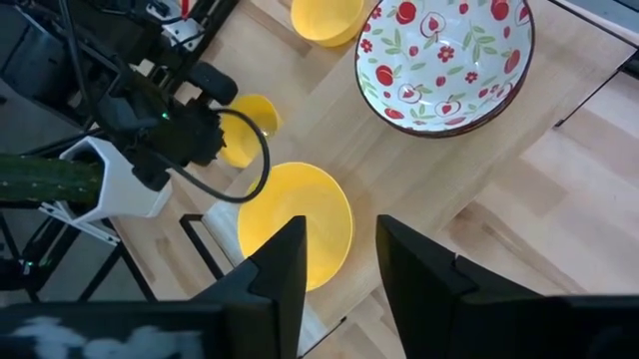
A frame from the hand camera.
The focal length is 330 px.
### Give the fingertip-relative position of the patterned mini bowl near column 444, row 54, gripper frame.
A: right 9 centimetres; down 6 centimetres; forward 19 centimetres
B: right 9 centimetres; up 6 centimetres; forward 19 centimetres
C: left 9 centimetres; down 6 centimetres; forward 19 centimetres
D: left 9 centimetres; up 6 centimetres; forward 19 centimetres
B: right 9 centimetres; up 6 centimetres; forward 19 centimetres

### Is the plain yellow bowl near column 303, row 192 positioned to the left or right of the gripper in this frame?
A: left
B: right
A: left

### what's the forward distance to the plain yellow bowl near column 303, row 192 from the fingertips along the tool axis
A: 38 centimetres
B: 128 centimetres
C: 21 centimetres
D: 70 centimetres
C: 21 centimetres

